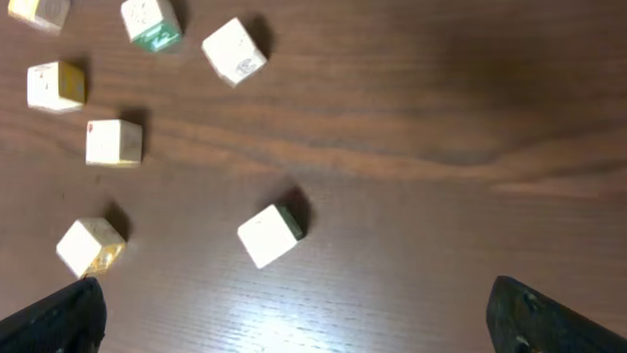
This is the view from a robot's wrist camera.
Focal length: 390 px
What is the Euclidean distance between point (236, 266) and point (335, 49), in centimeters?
Approximately 17.5 cm
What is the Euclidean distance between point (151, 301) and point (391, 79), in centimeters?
Approximately 24.6 cm
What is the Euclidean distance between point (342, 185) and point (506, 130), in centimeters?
Approximately 11.1 cm
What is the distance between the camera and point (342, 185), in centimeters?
Approximately 27.4 cm
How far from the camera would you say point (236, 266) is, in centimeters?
Approximately 28.5 cm
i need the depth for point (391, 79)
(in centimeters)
Approximately 27.2 cm
